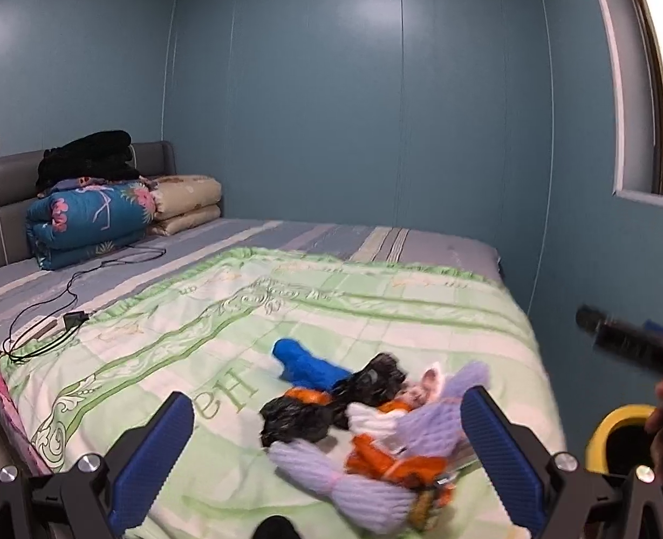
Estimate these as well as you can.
The blue foam sleeve located at column 307, row 367 is how far from the green quilt located at column 272, row 311 (centimetres)? Round it. Spell it out. thirty centimetres
How far apart, point to point, are point column 281, row 199 and point column 548, row 85 (centimetres)? Round it. Spell it out. one hundred seventy-nine centimetres
From where the camera sits, does the green quilt located at column 272, row 311 lie nearer than the blue foam sleeve located at column 307, row 367? Answer yes or no. no
So how far away from us is point column 281, row 199 in this picture (centimetres)? Round it. Spell it out. two hundred ten centimetres
From where the camera stands, is point column 499, row 368 or point column 397, row 171 closer? point column 499, row 368
From this vantage point, how far off is point column 239, row 256 (centimetres)? Round it. Spell it out. one hundred ten centimetres
Depth to point column 548, row 85, please. Use centimetres. Round it. Spell it out. one hundred thirty-three centimetres
